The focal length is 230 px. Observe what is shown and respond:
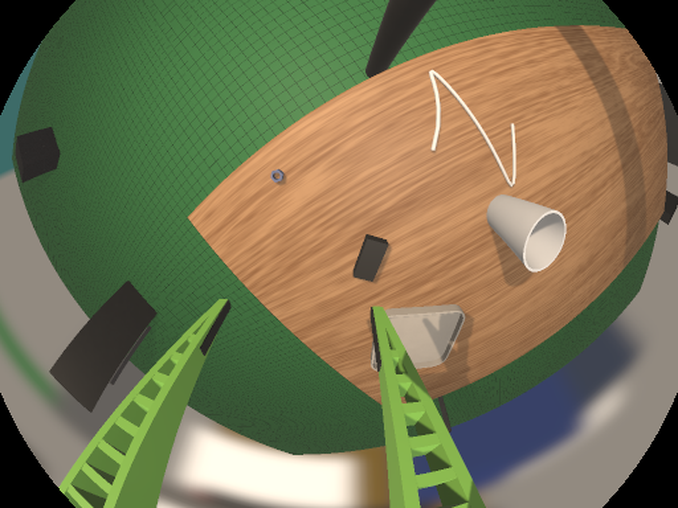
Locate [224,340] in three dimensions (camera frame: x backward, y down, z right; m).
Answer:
(-1.719, 0.758, -1.002)

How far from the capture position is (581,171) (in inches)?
7.86

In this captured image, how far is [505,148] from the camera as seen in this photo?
0.207 meters

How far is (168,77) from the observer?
75.9cm

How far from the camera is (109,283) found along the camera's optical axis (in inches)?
59.35

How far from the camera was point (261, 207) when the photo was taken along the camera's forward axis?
25.3 cm

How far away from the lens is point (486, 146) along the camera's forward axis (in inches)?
8.21

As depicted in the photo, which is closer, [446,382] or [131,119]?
[446,382]

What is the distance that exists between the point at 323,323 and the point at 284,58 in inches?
45.74

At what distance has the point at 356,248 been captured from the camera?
27.7 centimetres

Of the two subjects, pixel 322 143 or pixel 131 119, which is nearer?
pixel 322 143

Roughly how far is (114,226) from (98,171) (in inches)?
19.25

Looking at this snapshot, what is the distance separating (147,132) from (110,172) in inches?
21.28

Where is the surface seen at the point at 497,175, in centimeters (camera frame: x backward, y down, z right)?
(-22.4, -9.8, 19.7)

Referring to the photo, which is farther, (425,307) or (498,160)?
(425,307)

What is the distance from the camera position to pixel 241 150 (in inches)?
39.80

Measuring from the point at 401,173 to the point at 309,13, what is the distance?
1.186 metres

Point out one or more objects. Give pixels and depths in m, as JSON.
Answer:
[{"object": "nut", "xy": [273, 176], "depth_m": 0.231}, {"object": "block", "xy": [370, 257], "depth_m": 0.266}, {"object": "cup", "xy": [519, 225], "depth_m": 0.178}, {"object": "tray", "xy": [425, 332], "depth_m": 0.346}]
